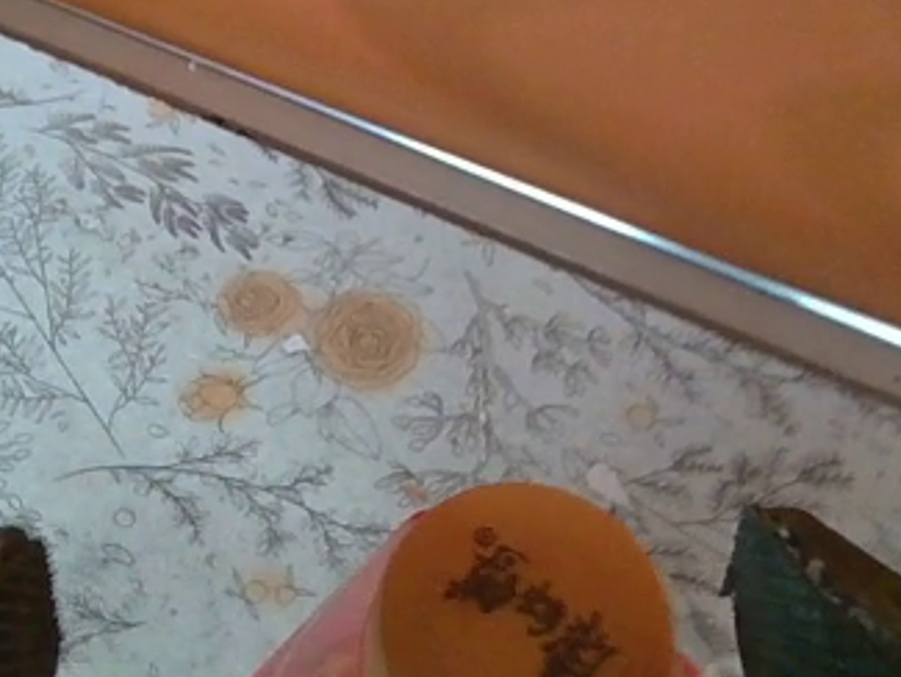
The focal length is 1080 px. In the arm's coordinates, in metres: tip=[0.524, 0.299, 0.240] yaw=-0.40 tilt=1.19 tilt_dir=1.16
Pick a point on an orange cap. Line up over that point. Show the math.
Orange cap: pixel (528, 631)
Going straight down, the gripper lands at: (392, 610)
Offset right in the picture ≈ 0.013 m
Offset up in the picture ≈ -0.002 m
Picture right, in the arm's axes = (cos(yaw), sin(yaw)) = (cos(-0.40), sin(-0.40)) = (0.921, -0.389)
Picture up, in the arm's axes = (-sin(yaw), cos(yaw)) = (0.389, 0.921)
Move = offset right × picture right + offset up × picture up = 0.013 × (0.921, -0.389) + (-0.002) × (0.389, 0.921) = (0.011, -0.007) m
New position = tip + move = (0.524, 0.299) + (0.011, -0.007) = (0.535, 0.292) m
Length of the move = √(0.011² + (-0.007)²) = 0.013 m
Lined up before the move (within 0.02 m)? 0.013 < 0.02, so yes
